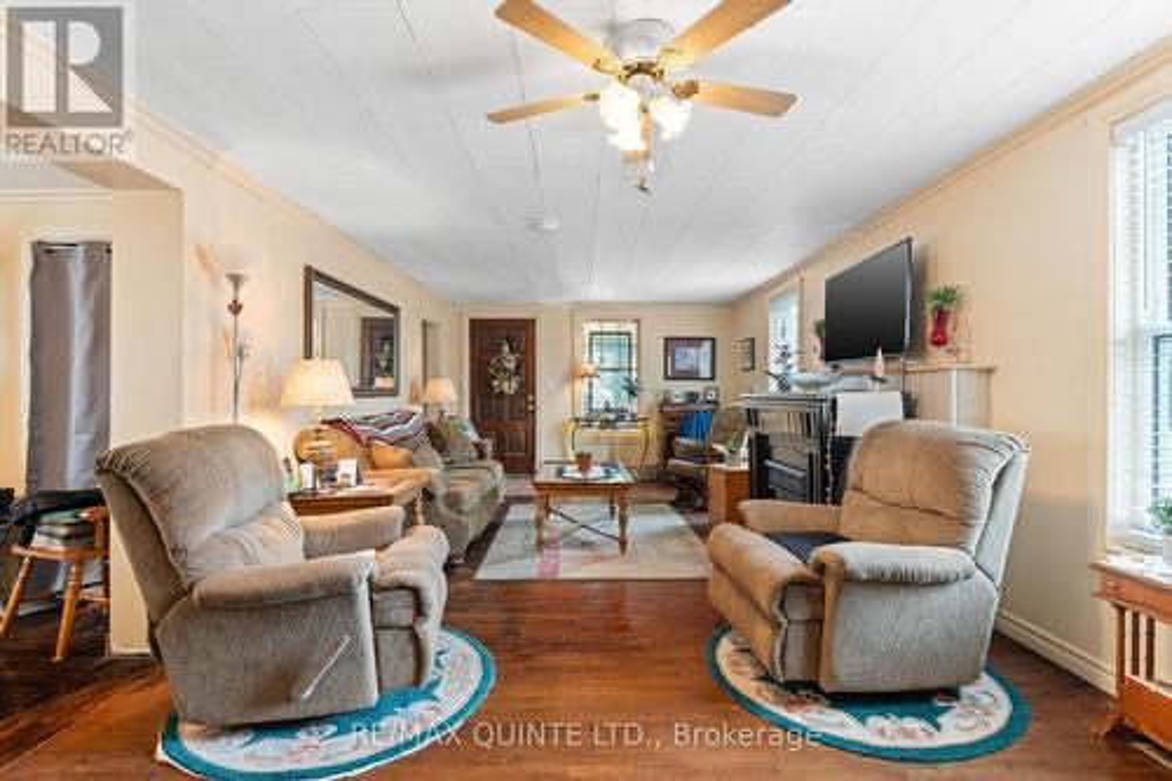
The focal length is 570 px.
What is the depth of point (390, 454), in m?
3.769
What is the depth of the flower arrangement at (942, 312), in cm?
308.0
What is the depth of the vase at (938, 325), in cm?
308.6
